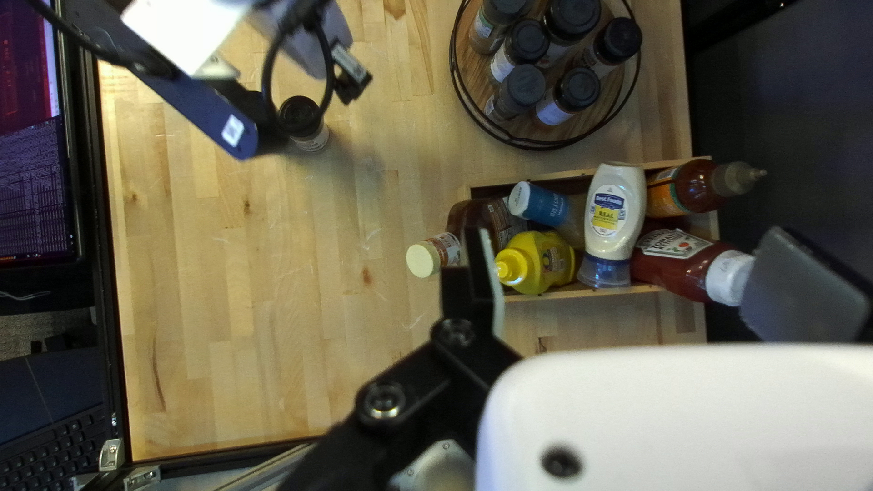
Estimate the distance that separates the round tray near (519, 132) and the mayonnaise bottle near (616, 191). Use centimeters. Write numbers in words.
Sixteen centimetres.
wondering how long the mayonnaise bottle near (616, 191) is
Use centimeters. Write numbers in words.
Fourteen centimetres.
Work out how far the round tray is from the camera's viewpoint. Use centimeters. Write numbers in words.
Sixty-one centimetres.
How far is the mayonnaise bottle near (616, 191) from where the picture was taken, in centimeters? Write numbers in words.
Fifty-one centimetres.
